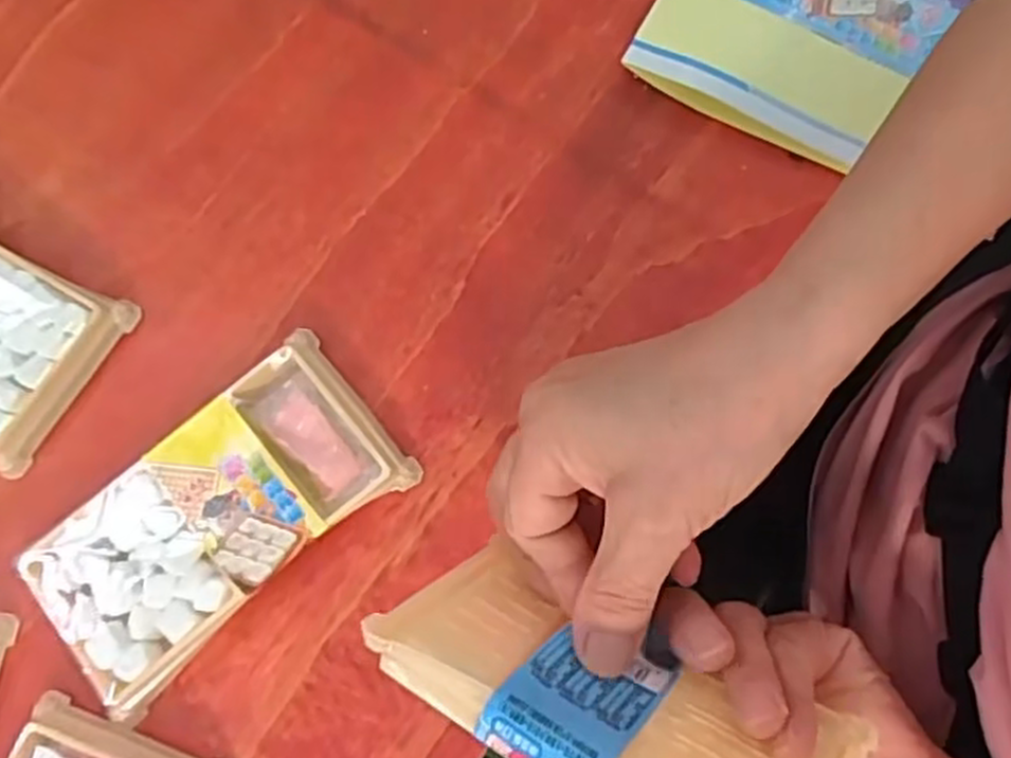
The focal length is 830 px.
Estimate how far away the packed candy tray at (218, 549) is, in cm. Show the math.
Edges: (64, 646), (363, 402)
True size ≈ 14.7 cm
Apparent size = √((363 - 64)² + (646 - 402)²) = 386 px
Distance from the camera = focal length · true size / apparent size = 830 · 14.7 / 386 = 31.6 cm
